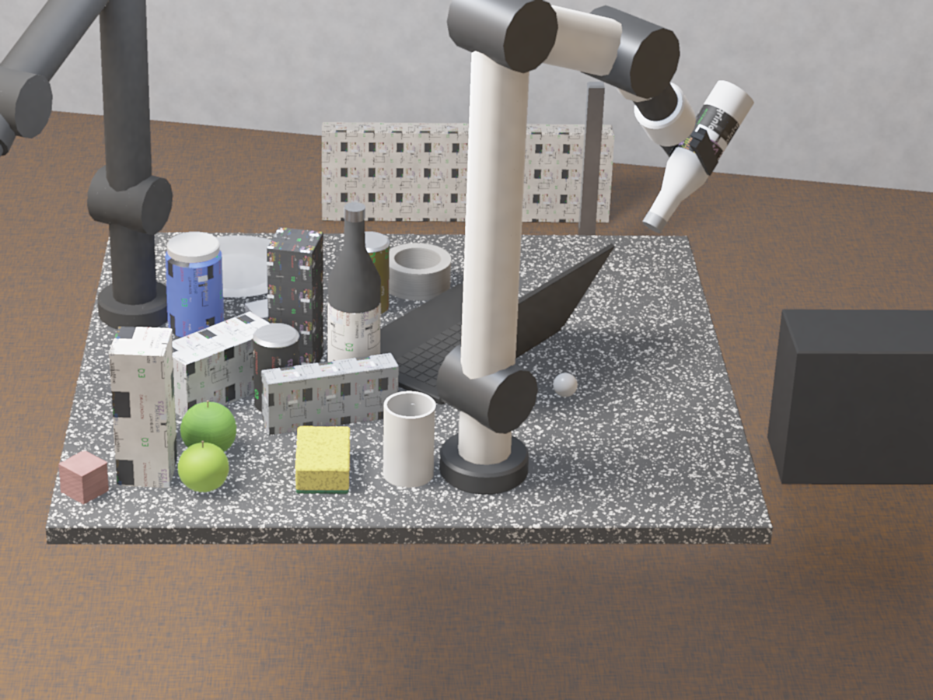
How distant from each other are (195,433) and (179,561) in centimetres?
123.7

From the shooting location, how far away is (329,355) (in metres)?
3.182

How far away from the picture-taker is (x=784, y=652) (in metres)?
4.012

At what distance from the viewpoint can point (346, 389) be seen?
3.112 metres

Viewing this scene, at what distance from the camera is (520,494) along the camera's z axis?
118.00 inches

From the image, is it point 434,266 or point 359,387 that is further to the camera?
point 434,266

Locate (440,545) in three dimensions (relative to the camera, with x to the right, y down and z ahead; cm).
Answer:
(-5.1, 38.3, 427.6)

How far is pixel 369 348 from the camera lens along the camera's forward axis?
3.157 meters

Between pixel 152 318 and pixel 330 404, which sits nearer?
pixel 330 404

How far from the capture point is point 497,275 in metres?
2.851

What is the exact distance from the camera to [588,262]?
3.225 metres

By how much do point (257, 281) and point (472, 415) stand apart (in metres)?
0.682

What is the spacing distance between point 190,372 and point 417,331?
1.357ft

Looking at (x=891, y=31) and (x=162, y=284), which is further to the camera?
(x=891, y=31)

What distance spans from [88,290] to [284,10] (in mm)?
1081

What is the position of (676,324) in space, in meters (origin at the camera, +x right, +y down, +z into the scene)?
(0.330, -0.040, 3.430)

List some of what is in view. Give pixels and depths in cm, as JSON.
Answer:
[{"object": "mug", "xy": [409, 439], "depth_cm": 296.5}, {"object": "sponge", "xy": [323, 460], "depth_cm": 298.1}]

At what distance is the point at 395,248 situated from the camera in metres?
3.525
